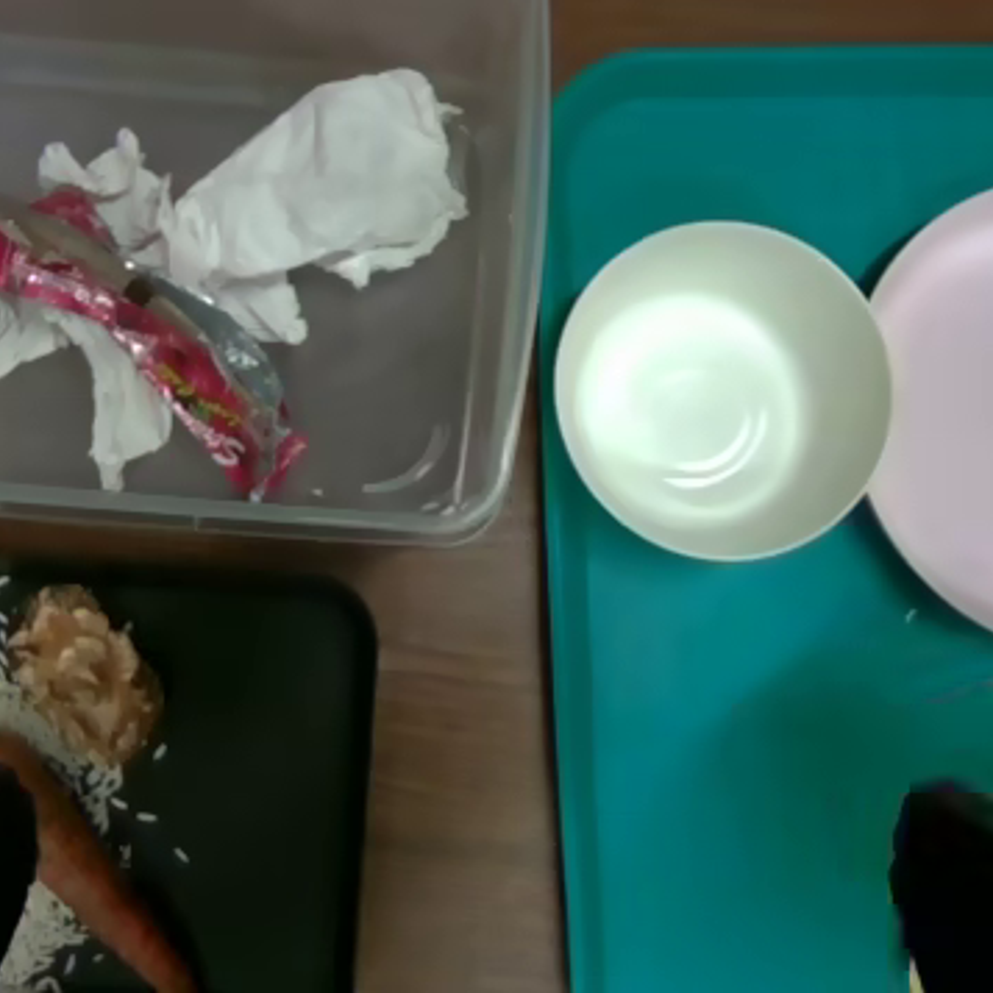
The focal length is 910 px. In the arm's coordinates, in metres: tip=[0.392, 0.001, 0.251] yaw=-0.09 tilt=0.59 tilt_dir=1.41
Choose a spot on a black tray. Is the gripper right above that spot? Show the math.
Black tray: pixel (257, 643)
Spot straight below the gripper: (431, 666)
Offset right in the image ≈ -0.066 m
Offset up in the image ≈ 0.008 m
Image right, in the arm's axes = (cos(yaw), sin(yaw)) = (cos(-0.09), sin(-0.09)) = (0.996, -0.090)
Image up, in the arm's axes = (-sin(yaw), cos(yaw)) = (0.090, 0.996)
Move = offset right · image right + offset up · image up = -0.066 · (0.996, -0.090) + 0.008 · (0.090, 0.996) = (-0.065, 0.014) m
Target = tip + move = (0.392, 0.001) + (-0.065, 0.014) = (0.327, 0.015) m
Length of the move = √((-0.065)² + 0.014²) = 0.066 m
Lined up (within 0.02 m)? 0.066 ≥ 0.02, so no
